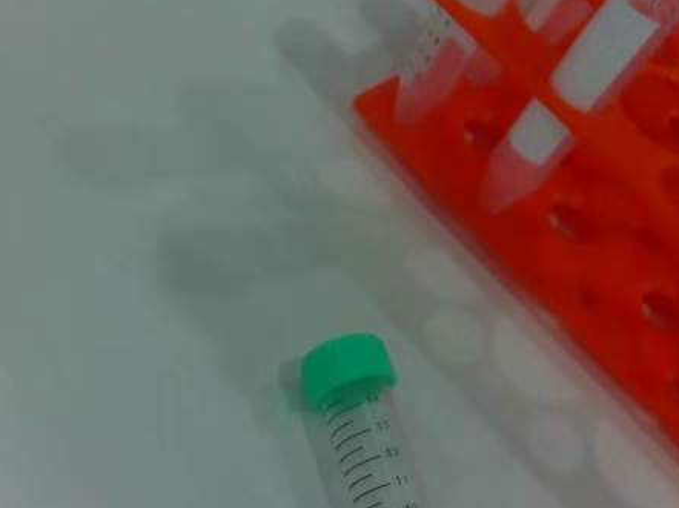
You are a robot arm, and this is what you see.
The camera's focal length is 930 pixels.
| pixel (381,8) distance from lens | 305 millimetres |
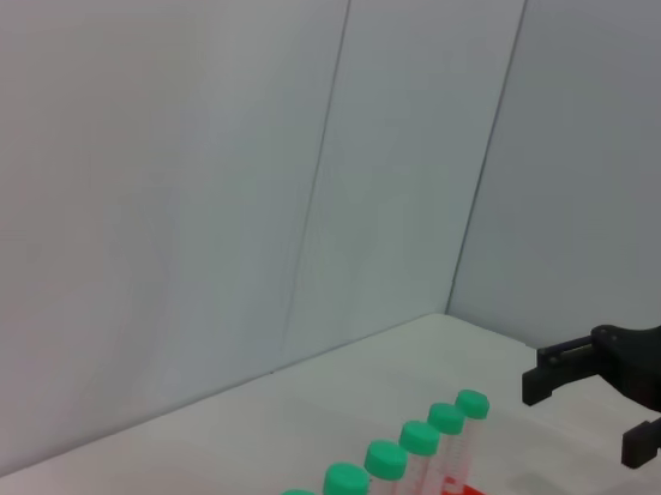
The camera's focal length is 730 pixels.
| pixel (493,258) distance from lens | 979 millimetres |
